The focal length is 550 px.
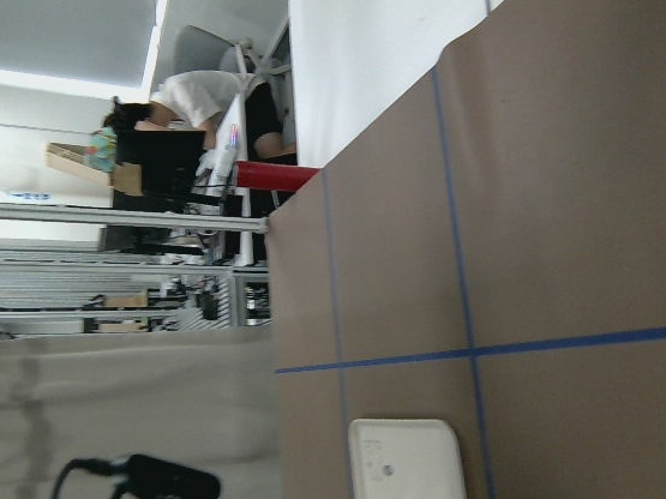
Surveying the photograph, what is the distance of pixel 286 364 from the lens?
4.356 ft

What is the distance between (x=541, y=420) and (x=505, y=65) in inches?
15.72

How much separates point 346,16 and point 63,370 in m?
1.325

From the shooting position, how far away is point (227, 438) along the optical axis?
1853mm

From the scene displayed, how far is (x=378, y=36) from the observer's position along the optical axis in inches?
45.35

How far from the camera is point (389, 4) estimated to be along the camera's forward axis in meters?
1.114

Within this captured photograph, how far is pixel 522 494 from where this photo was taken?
0.605 meters

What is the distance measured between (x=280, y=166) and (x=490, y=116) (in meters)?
0.752

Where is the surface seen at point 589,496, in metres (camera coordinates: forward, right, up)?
(0.525, 0.244, -0.234)

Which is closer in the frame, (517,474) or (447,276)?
(517,474)

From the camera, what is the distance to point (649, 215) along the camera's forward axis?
1.569 ft

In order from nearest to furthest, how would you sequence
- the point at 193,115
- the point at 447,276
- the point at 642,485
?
the point at 642,485
the point at 447,276
the point at 193,115

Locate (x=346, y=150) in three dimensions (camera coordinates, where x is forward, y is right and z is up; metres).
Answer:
(1.040, 0.025, 0.185)

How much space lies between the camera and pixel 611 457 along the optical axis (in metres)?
0.505

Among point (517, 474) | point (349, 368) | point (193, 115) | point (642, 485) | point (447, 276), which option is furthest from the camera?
point (193, 115)

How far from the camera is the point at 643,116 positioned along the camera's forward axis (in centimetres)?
48.6

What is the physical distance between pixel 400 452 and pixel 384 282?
0.262 metres

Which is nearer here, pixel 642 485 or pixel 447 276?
pixel 642 485

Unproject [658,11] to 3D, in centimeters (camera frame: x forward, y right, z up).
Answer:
(47.6, 27.8, 20.4)

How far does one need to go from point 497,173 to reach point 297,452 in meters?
0.852

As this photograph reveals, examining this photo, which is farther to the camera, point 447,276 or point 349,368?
point 349,368

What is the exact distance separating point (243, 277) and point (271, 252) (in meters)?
0.643

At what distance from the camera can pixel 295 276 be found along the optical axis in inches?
50.39
